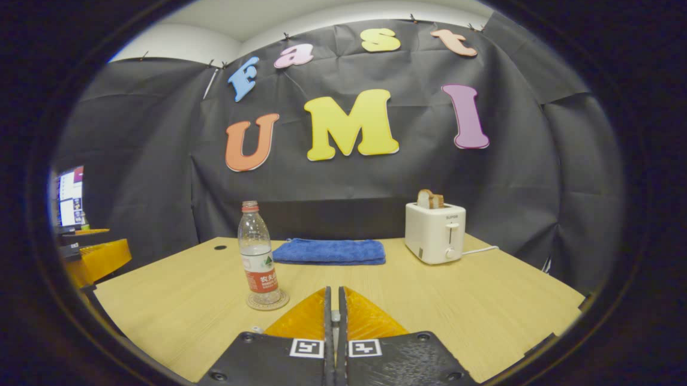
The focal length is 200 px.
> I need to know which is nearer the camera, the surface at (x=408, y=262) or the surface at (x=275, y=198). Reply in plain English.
The surface at (x=408, y=262) is nearer.
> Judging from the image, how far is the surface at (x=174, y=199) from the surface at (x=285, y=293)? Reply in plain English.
Close to 815 millimeters.
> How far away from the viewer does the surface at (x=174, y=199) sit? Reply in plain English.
668 millimeters.
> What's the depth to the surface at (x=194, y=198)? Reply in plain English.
807 millimeters from the camera.
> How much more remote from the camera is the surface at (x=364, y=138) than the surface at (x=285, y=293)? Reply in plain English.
Around 370 millimeters deeper.
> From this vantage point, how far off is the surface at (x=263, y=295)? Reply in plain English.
That's 280 millimeters.
